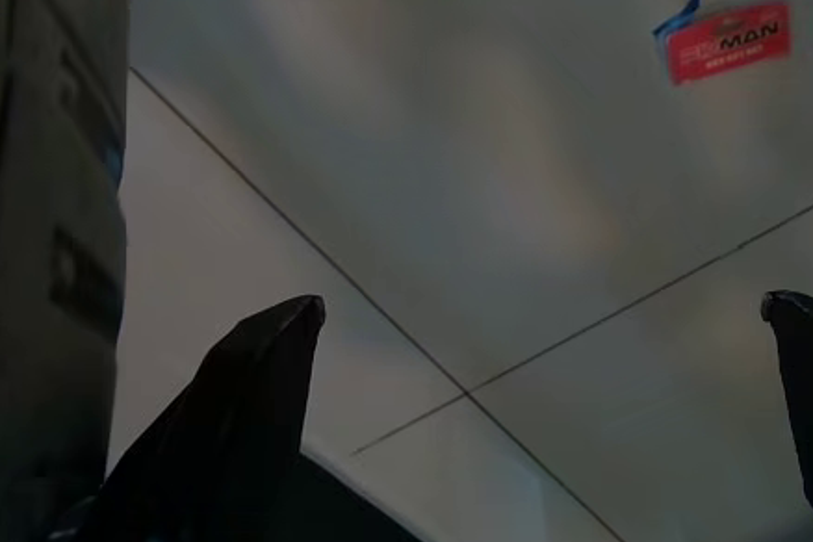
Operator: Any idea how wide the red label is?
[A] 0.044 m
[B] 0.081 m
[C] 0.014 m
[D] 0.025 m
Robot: A
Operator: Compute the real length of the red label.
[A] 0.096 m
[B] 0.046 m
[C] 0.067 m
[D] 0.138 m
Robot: A
